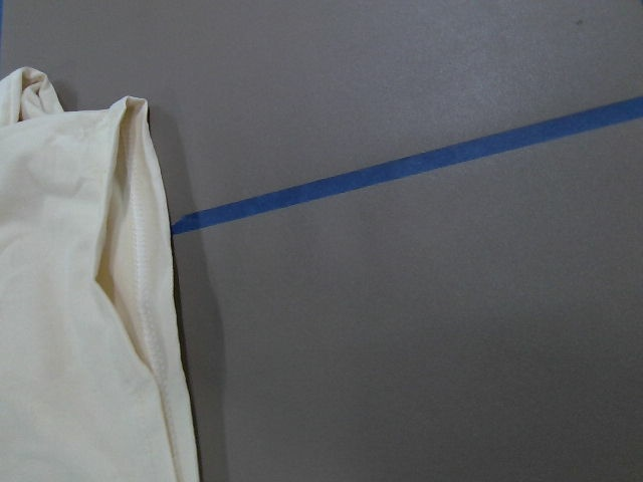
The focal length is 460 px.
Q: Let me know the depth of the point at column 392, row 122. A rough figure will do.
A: 24 cm
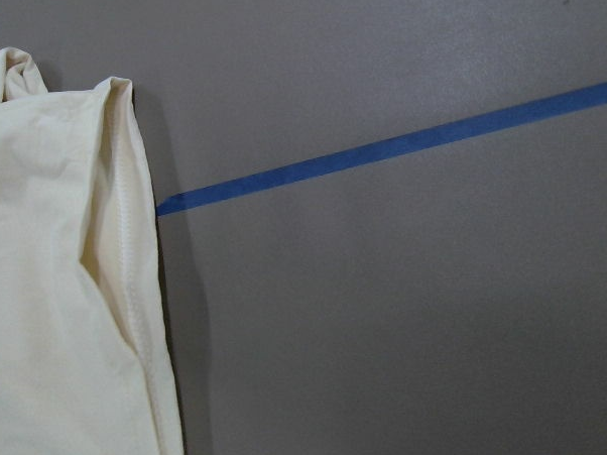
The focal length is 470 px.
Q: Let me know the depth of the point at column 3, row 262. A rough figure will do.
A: 27 cm
